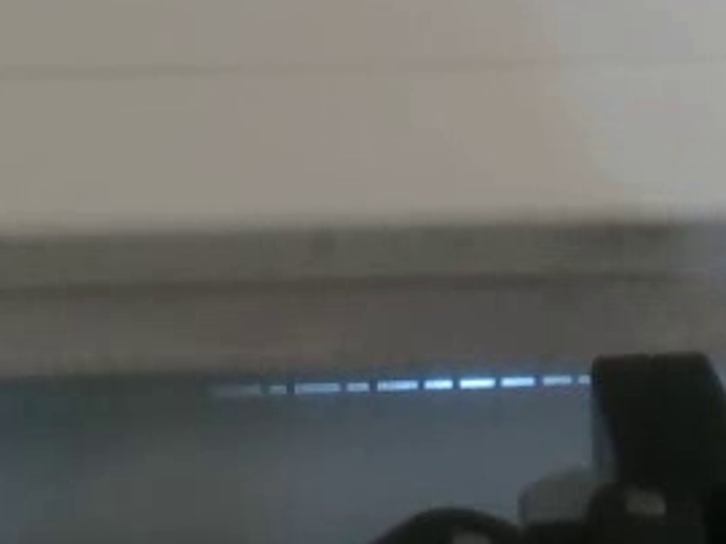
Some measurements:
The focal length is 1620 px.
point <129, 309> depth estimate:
0.195 meters
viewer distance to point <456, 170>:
0.186 meters
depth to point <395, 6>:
0.192 meters
